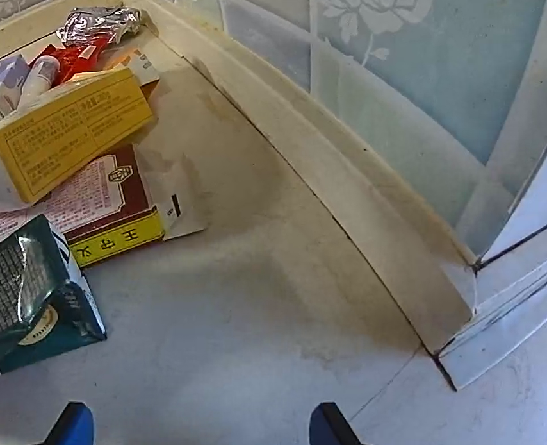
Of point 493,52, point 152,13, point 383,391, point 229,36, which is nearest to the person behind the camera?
point 493,52

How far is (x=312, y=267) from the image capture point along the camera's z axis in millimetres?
178

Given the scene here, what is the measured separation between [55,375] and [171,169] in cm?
12.9

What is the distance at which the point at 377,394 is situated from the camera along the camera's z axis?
0.142m

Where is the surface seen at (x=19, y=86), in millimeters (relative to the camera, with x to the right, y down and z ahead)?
(-205, -128, 270)

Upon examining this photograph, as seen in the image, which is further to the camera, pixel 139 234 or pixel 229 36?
pixel 229 36

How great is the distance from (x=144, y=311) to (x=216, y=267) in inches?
1.51

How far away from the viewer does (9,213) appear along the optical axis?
0.553 ft

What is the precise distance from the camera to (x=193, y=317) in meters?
0.162

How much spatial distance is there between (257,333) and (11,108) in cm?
26.6

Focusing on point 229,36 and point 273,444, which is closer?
point 273,444

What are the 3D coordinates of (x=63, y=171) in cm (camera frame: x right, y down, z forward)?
(-10.2, -2.9, 17.4)

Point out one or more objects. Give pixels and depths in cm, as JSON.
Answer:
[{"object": "carton", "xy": [7, 300], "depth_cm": 11.9}]

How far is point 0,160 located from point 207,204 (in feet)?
0.347

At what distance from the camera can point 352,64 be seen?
149mm

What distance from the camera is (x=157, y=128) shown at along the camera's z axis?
24.5 centimetres

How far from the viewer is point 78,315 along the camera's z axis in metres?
0.140

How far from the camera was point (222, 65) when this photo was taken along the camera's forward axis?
24.5 cm
